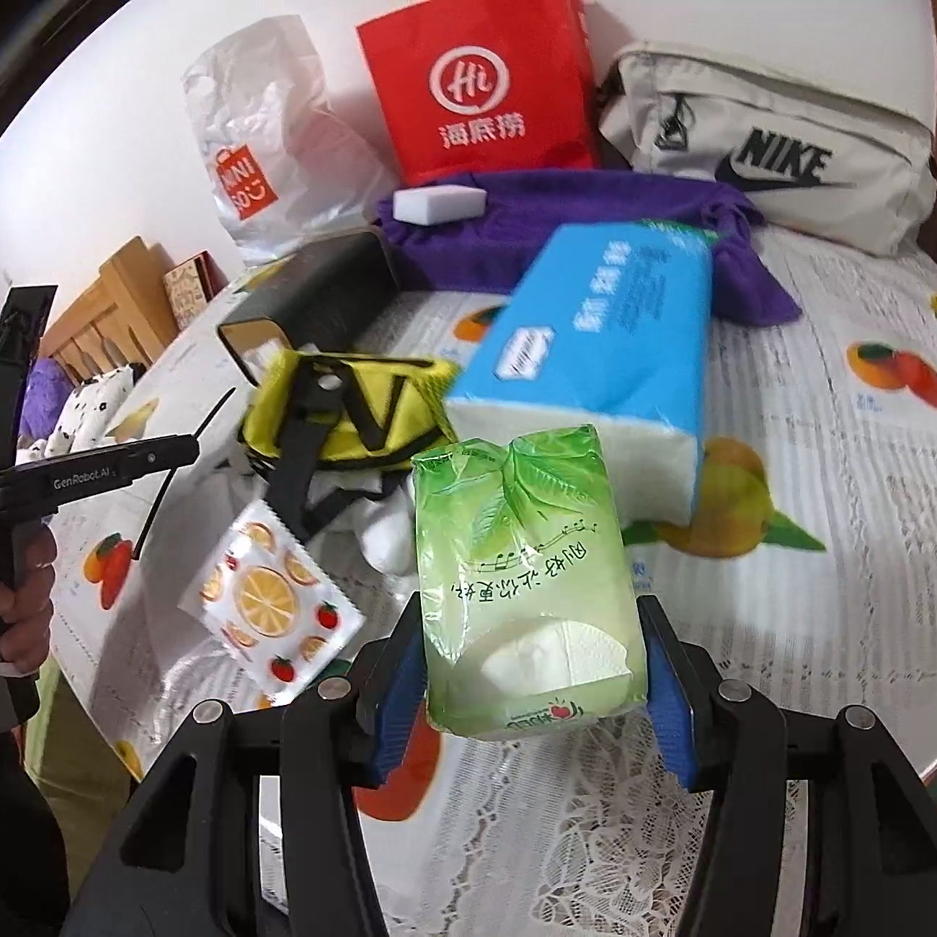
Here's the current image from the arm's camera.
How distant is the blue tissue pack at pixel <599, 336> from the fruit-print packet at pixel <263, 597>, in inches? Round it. Close to 6 inches.
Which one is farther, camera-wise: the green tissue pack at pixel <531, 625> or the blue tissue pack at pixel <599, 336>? the blue tissue pack
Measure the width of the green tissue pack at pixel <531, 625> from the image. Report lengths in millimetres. Maybe 49 millimetres.
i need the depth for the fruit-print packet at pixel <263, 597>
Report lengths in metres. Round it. Maybe 0.15 metres.
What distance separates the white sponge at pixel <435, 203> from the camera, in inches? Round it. The depth is 13 inches.
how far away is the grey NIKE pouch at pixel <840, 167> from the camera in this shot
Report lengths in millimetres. Estimated at 252 millimetres.
